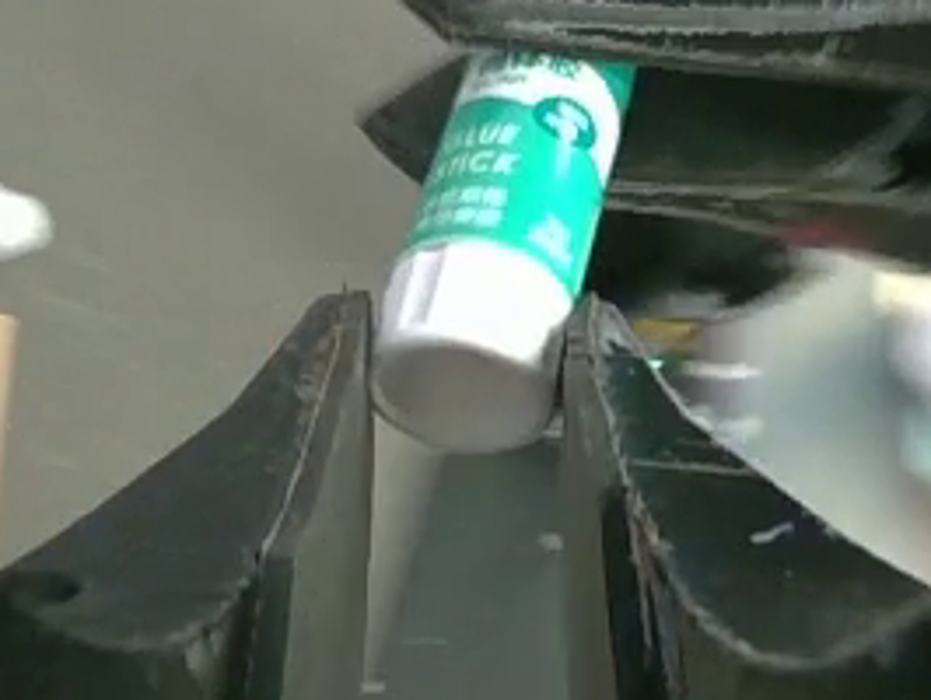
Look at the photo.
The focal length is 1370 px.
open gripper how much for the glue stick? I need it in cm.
1.8 centimeters

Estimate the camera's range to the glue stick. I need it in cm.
13.6 centimeters

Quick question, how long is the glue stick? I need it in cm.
4.4 centimeters

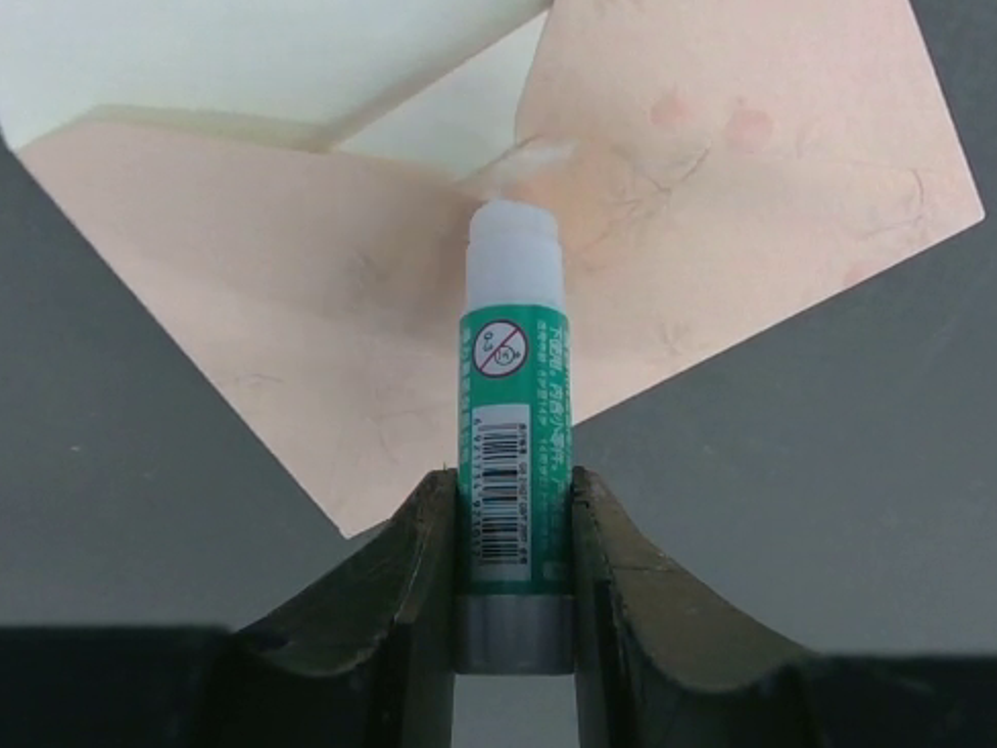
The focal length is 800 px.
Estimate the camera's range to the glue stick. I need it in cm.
12.8 centimeters

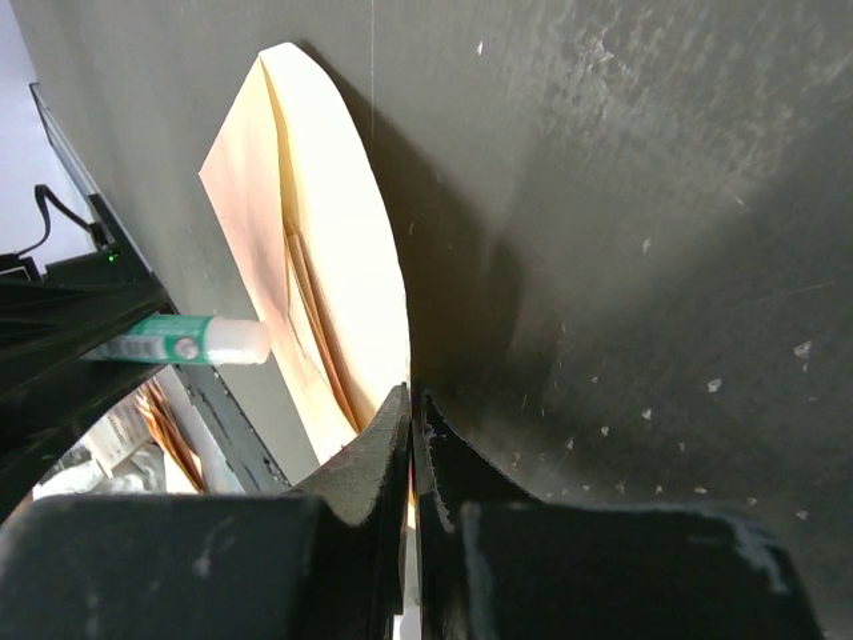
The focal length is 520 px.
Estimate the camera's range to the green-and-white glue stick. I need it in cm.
20.3 centimeters

